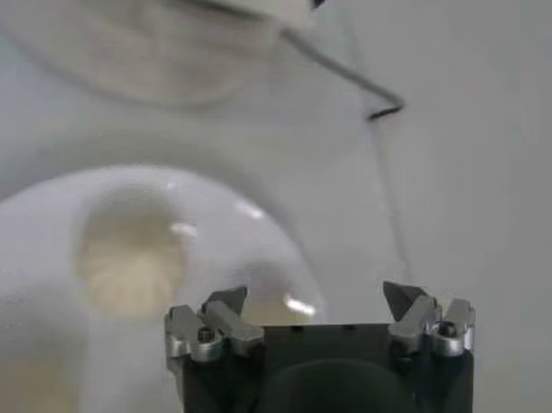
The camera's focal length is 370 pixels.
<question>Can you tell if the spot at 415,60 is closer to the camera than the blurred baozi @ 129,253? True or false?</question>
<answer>false</answer>
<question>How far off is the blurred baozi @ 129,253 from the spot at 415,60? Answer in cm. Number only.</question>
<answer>42.9</answer>
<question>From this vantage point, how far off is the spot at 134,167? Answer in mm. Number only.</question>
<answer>322</answer>
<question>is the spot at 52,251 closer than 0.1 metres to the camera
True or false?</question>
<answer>false</answer>
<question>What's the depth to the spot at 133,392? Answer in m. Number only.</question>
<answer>0.285</answer>
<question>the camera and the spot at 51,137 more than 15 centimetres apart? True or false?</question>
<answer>true</answer>
